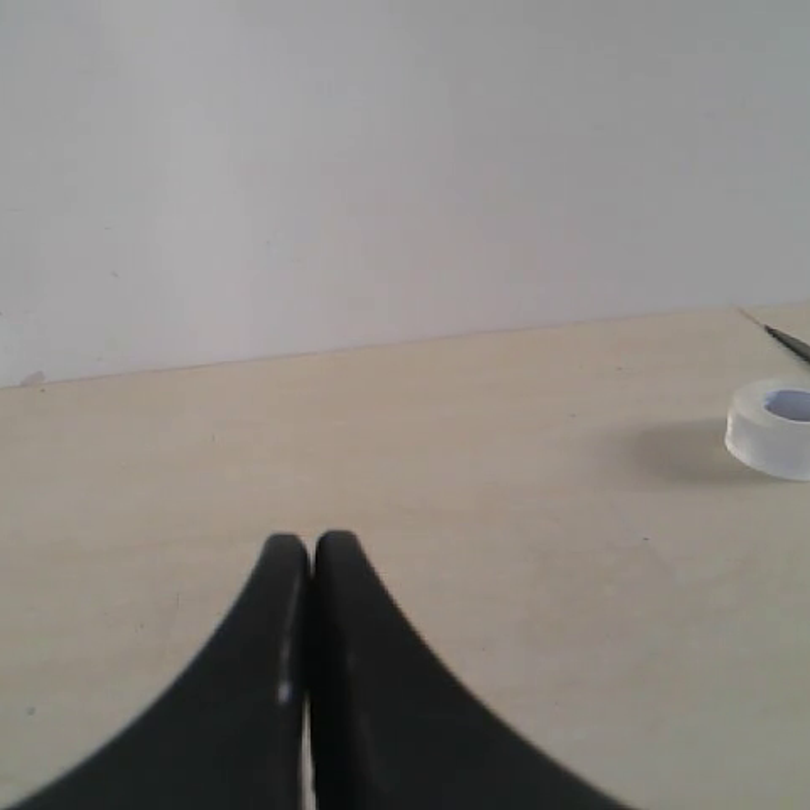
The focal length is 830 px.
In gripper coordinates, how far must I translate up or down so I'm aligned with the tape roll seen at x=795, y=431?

down: 119 millimetres

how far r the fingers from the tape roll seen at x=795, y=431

425 millimetres

